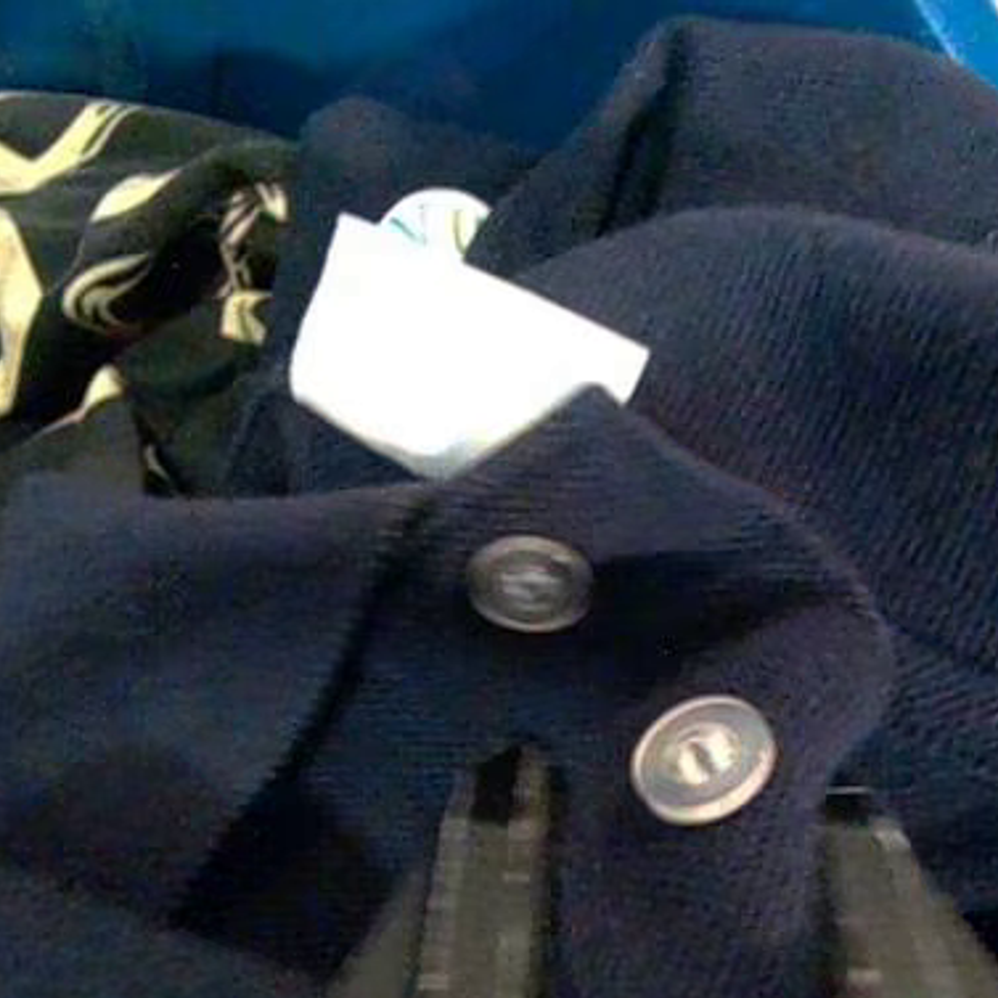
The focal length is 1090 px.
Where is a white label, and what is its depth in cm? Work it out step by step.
Position in the image: (432, 358)
Edges: (410, 466), (497, 282)
Apparent span = √((497 - 410)² + (466 - 282)²) = 204 px
True span ≈ 1.8 cm
Distance = focal length × true span / apparent span = 1090 × 1.8 / 204 = 9.6 cm
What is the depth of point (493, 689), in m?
0.10
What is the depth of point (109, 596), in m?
0.10
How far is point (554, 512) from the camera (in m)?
0.09
